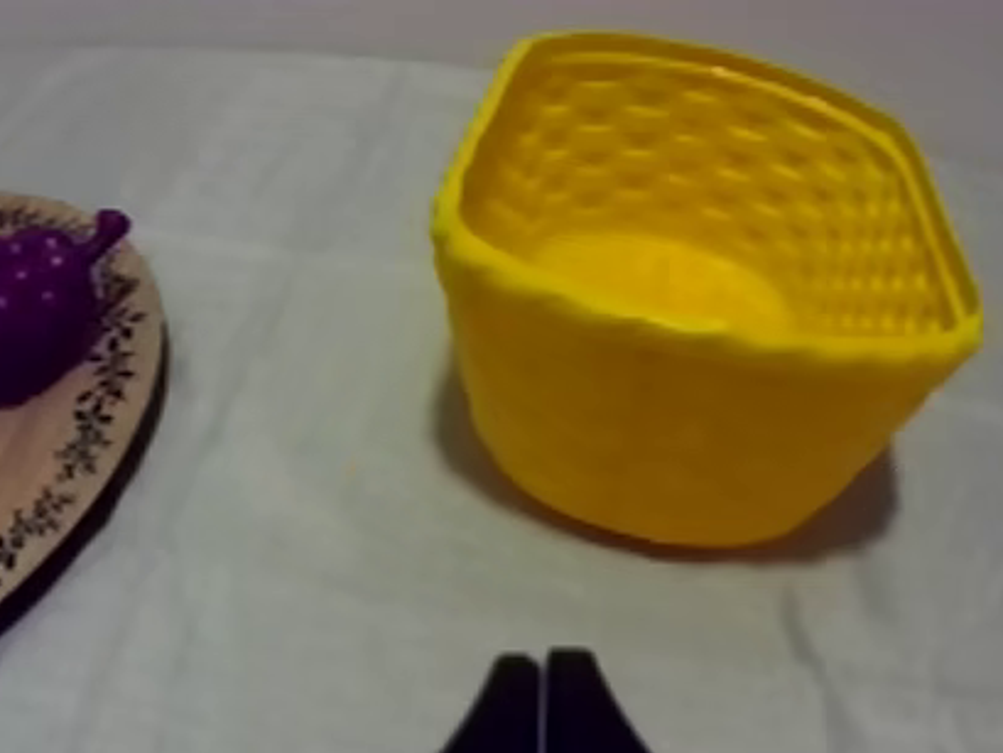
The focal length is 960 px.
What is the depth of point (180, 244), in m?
0.422
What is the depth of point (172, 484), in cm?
32.4
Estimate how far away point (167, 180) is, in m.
0.457
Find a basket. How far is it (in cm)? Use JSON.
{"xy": [680, 378], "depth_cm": 26.7}
